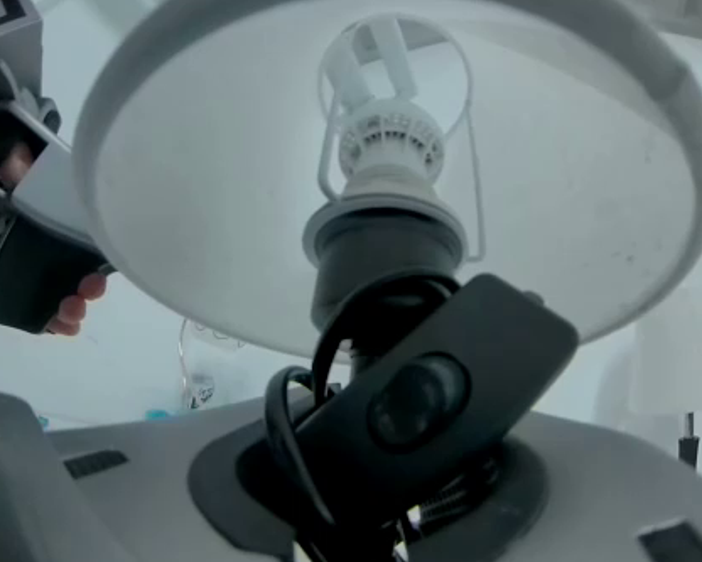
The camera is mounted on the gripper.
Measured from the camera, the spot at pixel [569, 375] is 0.360 m away.
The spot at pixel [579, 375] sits 0.350 m from the camera.
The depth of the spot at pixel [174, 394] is 0.582 m.
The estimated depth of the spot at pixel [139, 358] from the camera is 0.512 m.
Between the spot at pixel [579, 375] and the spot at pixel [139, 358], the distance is 0.926 m.
